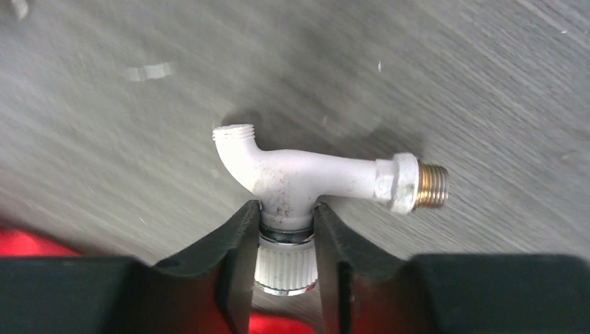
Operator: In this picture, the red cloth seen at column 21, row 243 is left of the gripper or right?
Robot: left
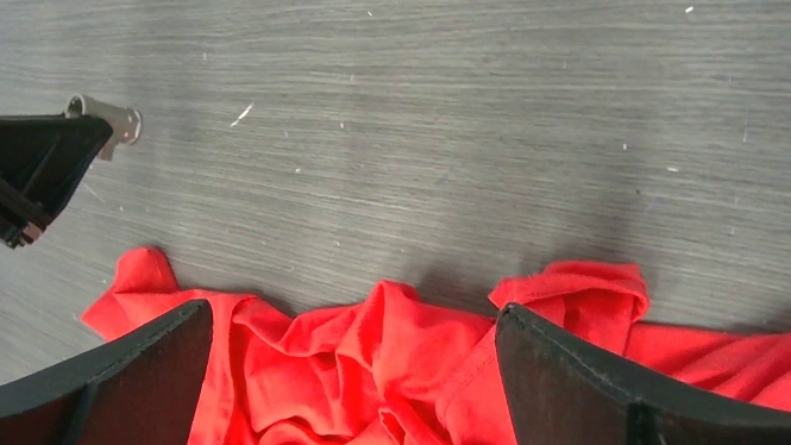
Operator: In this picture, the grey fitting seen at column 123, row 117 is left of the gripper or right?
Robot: left
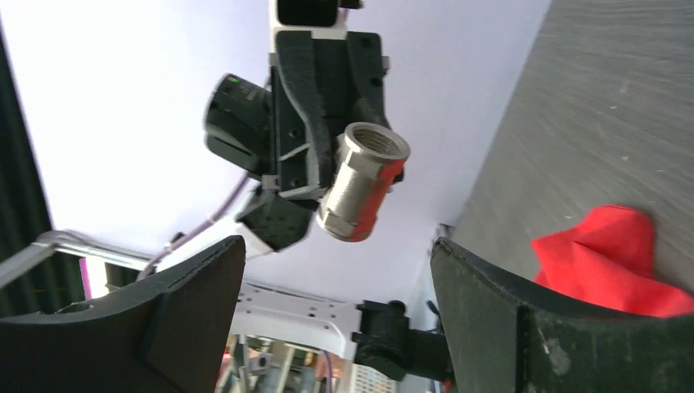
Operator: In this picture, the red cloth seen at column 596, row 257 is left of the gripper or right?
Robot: right
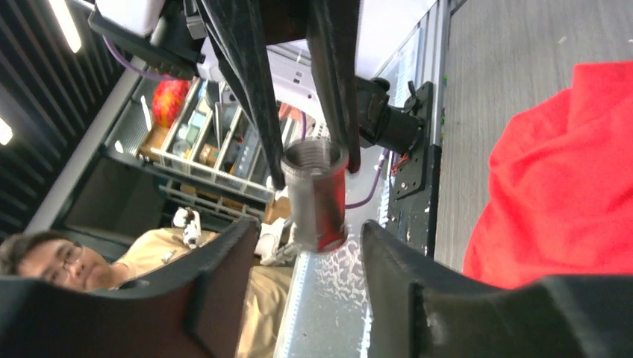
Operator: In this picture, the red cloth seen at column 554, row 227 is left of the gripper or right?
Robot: right
